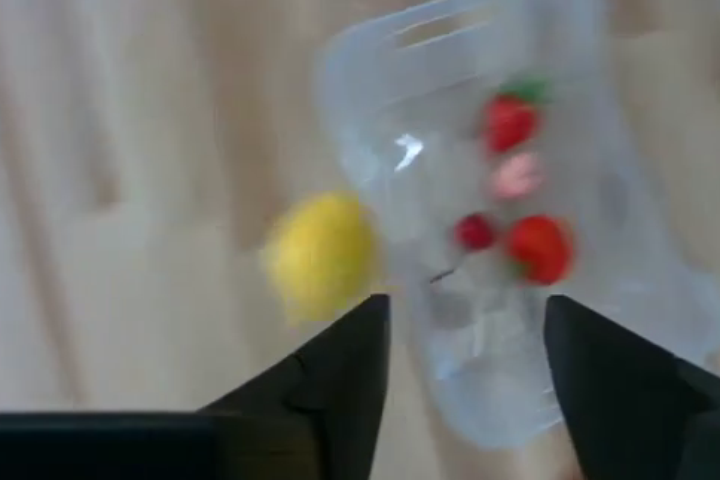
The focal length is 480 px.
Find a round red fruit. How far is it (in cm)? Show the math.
Pixel: (510, 113)
Opposite edges: (485, 123), (537, 123)
Size in pixels = 537 - 485 = 52 px
Real size ≈ 3.1 cm
Distance from the camera = focal length · real size / size in pixels = 480 · 3.1 / 52 = 28.6 cm
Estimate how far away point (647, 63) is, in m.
0.318
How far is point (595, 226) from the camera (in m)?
0.304
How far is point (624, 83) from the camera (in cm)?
31.5
